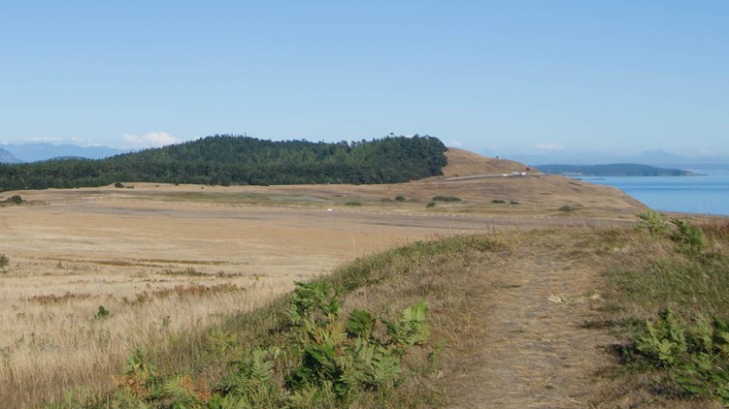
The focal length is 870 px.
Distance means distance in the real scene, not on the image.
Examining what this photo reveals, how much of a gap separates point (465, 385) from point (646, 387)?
1.88 metres

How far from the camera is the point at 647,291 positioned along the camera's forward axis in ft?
44.3

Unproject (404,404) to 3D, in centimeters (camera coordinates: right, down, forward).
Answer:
(38, 196, 882)

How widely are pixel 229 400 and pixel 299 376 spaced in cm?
181

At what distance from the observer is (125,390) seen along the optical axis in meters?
10.6

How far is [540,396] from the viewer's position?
911 centimetres

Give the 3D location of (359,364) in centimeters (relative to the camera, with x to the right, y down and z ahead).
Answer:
(-6, 172, 959)

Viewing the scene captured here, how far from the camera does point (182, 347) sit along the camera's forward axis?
15.7 metres

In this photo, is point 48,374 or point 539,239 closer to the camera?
point 48,374

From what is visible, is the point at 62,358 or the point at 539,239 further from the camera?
the point at 539,239

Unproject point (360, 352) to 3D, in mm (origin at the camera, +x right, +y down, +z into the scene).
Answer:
(-52, 1614, 9781)

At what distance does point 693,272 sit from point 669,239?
14.3 ft

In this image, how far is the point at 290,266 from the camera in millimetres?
49545

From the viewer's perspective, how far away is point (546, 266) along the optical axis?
718 inches

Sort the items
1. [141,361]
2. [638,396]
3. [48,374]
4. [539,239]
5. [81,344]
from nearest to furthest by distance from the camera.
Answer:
1. [638,396]
2. [141,361]
3. [48,374]
4. [81,344]
5. [539,239]

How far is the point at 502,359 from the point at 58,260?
49.3 m

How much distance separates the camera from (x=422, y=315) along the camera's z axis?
11425 mm

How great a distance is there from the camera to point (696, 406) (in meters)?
7.92

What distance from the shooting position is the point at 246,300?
912 inches

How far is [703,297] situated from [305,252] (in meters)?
47.0

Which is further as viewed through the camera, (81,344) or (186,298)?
(186,298)

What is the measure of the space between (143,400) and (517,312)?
19.8 ft

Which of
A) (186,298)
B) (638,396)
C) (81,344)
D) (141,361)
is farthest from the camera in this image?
(186,298)
